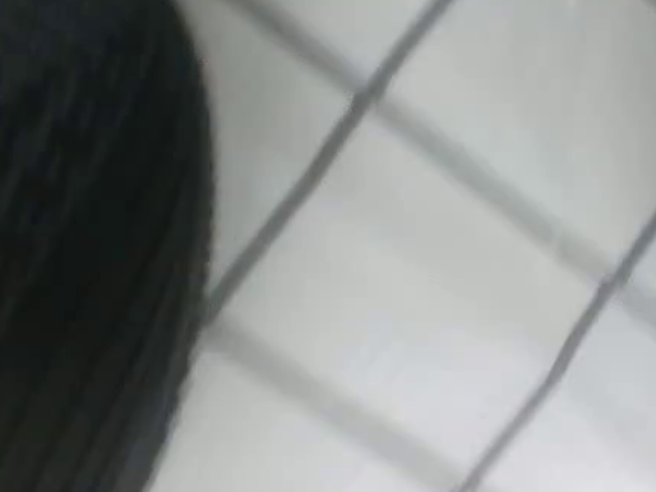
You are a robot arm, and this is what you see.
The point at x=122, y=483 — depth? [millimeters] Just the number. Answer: 154
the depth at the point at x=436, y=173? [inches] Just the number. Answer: 7.7
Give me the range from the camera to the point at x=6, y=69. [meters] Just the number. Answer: 0.133
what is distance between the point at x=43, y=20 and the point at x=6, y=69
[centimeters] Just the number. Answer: 0.6
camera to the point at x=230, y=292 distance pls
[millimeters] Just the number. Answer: 190
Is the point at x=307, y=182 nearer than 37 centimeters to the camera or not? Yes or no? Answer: yes
